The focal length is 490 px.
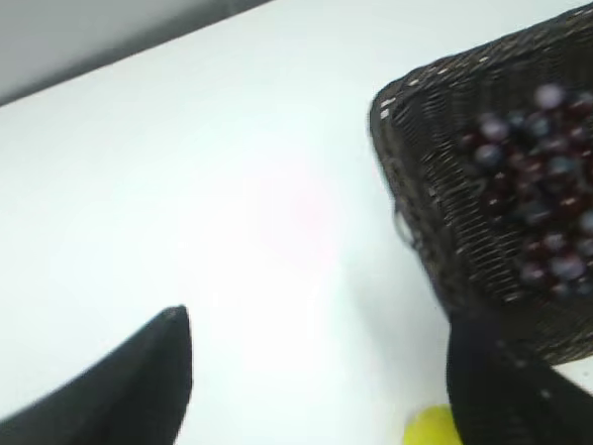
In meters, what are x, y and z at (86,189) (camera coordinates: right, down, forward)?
(-0.179, -0.029, 0.431)

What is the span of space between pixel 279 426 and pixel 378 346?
3.77 inches

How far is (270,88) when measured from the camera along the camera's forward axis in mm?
428

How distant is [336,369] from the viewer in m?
0.378

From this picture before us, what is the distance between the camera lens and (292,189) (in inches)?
16.08

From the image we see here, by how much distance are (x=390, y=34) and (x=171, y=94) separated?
0.196m

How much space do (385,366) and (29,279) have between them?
0.990 feet

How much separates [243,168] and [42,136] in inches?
7.16

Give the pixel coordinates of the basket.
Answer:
(428, 196)

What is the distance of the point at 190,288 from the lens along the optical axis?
1.332 ft

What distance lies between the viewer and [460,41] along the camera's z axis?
1.377 ft

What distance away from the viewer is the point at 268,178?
0.413 m

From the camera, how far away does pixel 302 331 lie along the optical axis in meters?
0.388

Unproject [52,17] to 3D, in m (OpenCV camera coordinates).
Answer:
(-0.214, -0.180, 0.441)

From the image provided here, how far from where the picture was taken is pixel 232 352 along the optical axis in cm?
39.3
